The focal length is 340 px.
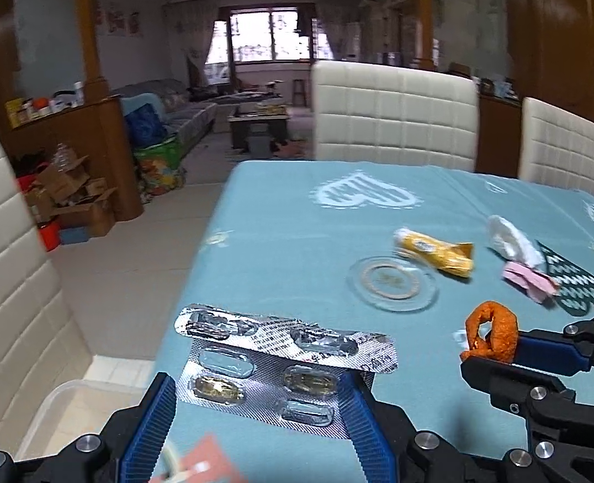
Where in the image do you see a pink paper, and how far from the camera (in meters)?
(528,279), 0.295 meters

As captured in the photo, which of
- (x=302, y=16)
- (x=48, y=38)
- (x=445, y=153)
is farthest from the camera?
(x=302, y=16)

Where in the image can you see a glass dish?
(393, 282)

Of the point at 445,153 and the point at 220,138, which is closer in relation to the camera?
the point at 445,153

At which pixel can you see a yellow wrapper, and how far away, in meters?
(434,251), 0.326 meters

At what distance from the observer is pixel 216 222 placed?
1.379 ft

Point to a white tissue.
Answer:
(514, 240)

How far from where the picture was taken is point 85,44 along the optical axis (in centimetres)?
155.7

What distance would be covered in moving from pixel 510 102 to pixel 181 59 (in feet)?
16.642

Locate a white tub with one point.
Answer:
(59, 412)

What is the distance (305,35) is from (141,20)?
8.661ft

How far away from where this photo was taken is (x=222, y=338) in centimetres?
9.8

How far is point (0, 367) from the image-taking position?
12.91 inches

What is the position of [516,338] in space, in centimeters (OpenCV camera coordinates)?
(10.8, 4.1, 13.4)

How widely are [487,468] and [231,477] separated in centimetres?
14.6

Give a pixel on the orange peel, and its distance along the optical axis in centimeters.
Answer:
(492,332), 14.2 centimeters

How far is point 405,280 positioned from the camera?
315mm

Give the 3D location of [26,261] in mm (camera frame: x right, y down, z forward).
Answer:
(-416, 16, 405)

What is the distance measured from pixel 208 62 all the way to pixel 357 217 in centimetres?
580.0

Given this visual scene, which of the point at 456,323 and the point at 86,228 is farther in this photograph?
the point at 86,228

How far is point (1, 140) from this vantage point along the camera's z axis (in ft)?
5.323

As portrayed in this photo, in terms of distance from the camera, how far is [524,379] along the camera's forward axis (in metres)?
0.105

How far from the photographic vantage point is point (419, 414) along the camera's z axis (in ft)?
0.626
